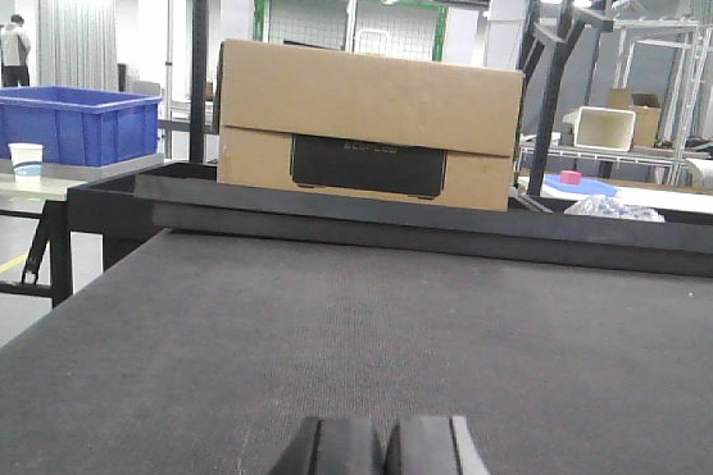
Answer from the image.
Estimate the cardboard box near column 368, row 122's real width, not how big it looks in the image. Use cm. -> Looks like 21.2 cm.
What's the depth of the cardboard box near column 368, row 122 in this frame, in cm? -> About 96.7 cm from the camera.
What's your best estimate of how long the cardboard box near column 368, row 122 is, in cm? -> Estimated 46.2 cm.
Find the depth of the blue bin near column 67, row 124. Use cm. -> 148.6 cm.
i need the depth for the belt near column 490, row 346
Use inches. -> Depth: 25.6 in.
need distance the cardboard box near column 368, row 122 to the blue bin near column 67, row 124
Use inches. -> approx 34.9 in
